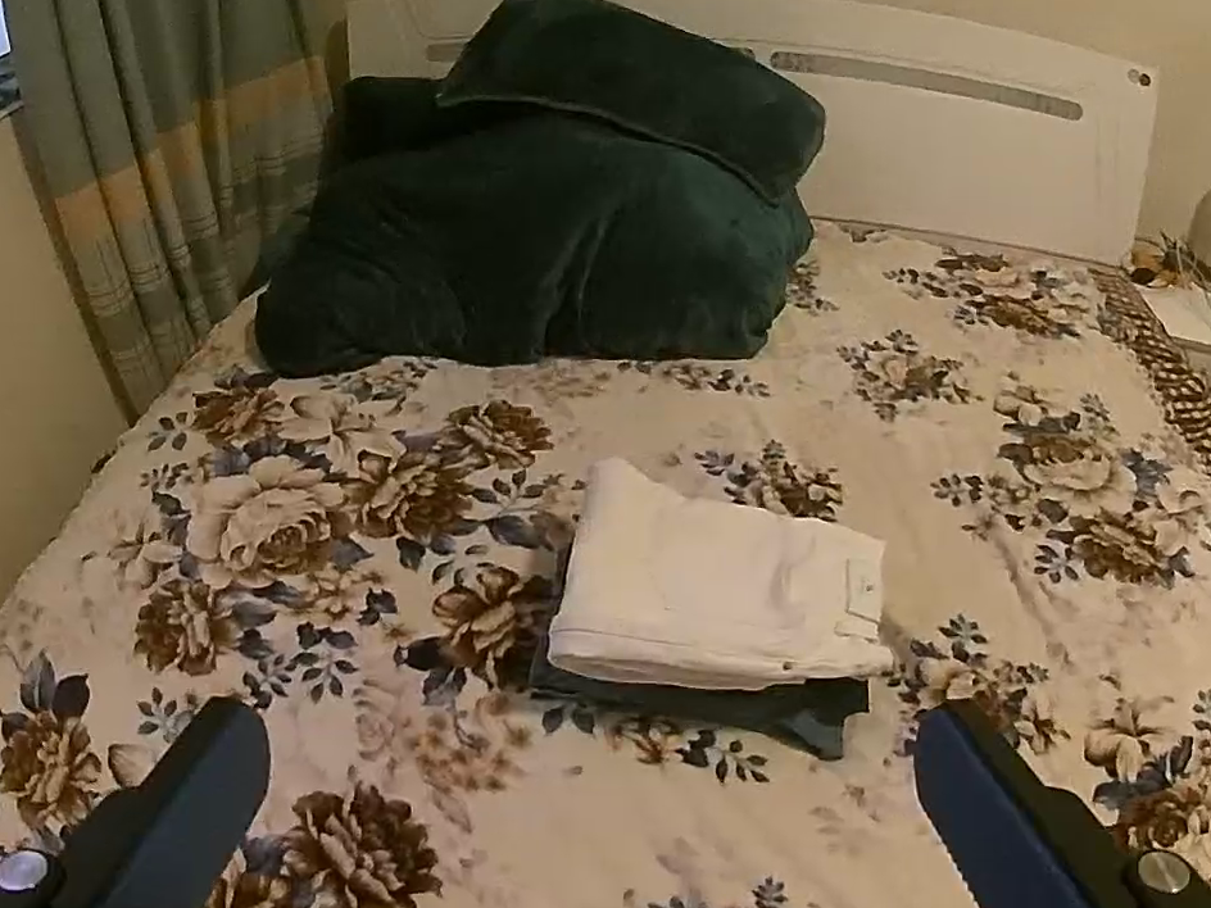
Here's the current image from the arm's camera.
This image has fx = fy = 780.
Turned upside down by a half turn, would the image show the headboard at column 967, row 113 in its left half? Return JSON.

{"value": "yes"}

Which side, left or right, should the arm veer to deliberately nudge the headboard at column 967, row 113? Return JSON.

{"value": "right"}

